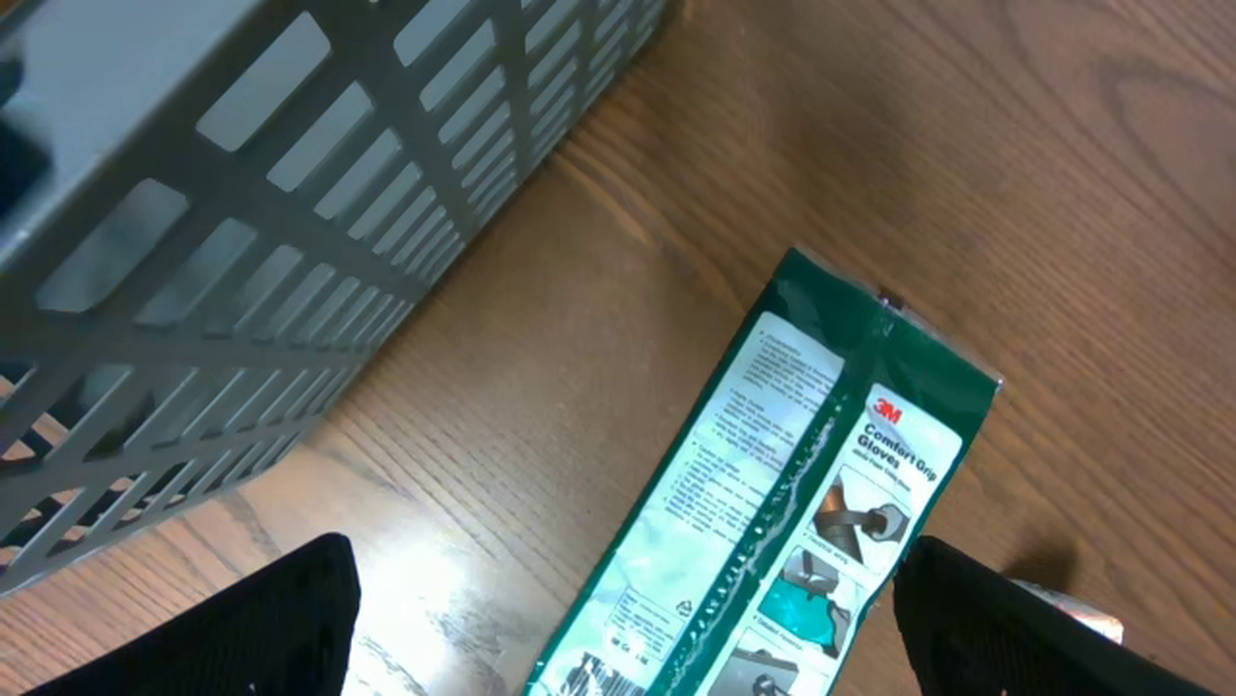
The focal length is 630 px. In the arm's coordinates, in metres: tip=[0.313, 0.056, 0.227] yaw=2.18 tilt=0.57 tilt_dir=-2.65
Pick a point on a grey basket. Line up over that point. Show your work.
Grey basket: pixel (221, 260)
Spot straight below the gripper: (584, 463)
Error right in the image ≈ -0.079 m
Error up in the image ≈ 0.054 m
Image right, in the arm's axes = (cos(yaw), sin(yaw)) = (cos(2.18), sin(2.18)) = (-0.572, 0.820)
Image up, in the arm's axes = (-sin(yaw), cos(yaw)) = (-0.820, -0.572)
Move = error right × image right + error up × image up = -0.079 × (-0.572, 0.820) + 0.054 × (-0.820, -0.572) = (0.001, -0.096) m
Goal = tip + move = (0.313, 0.056) + (0.001, -0.096) = (0.314, -0.040) m
Length of the move = √(0.001² + (-0.096)²) = 0.096 m
Already lined up (within 0.02 m)? 0.096 ≥ 0.02, so no
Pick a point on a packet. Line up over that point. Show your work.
Packet: pixel (839, 412)
Spot straight below the gripper: (584, 463)
Error right in the image ≈ 0.134 m
Error up in the image ≈ 0.027 m
Image right, in the arm's axes = (cos(yaw), sin(yaw)) = (cos(2.18), sin(2.18)) = (-0.572, 0.820)
Image up, in the arm's axes = (-sin(yaw), cos(yaw)) = (-0.820, -0.572)
Move = error right × image right + error up × image up = 0.134 × (-0.572, 0.820) + 0.027 × (-0.820, -0.572) = (-0.099, 0.094) m
Goal = tip + move = (0.313, 0.056) + (-0.099, 0.094) = (0.214, 0.150) m
Length of the move = √((-0.099)² + 0.094²) = 0.137 m
Already lined up (within 0.02 m)? 0.137 ≥ 0.02, so no
